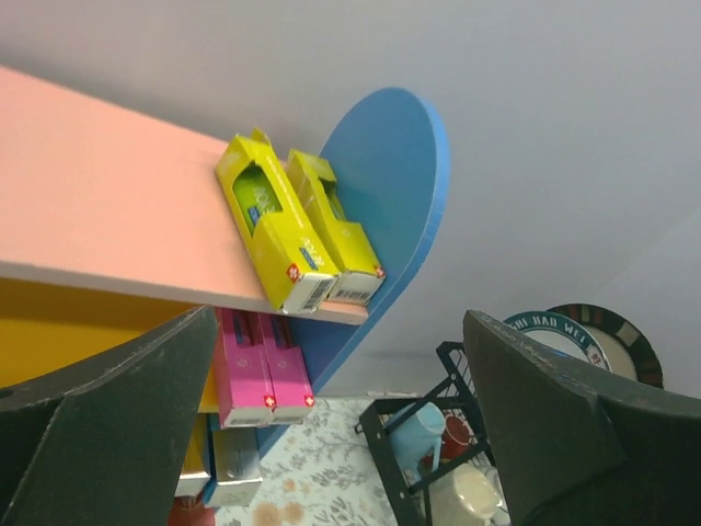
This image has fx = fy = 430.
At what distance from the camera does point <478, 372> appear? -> 0.133 metres.
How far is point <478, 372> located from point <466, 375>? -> 0.541 metres.
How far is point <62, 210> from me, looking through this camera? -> 0.250 metres.
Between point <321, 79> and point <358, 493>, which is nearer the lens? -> Point <321, 79>.
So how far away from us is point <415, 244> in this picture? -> 0.298 metres.
